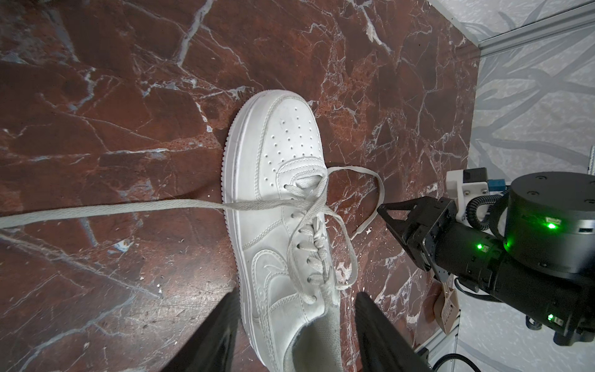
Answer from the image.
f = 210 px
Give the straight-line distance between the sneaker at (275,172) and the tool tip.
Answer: about 4.5in
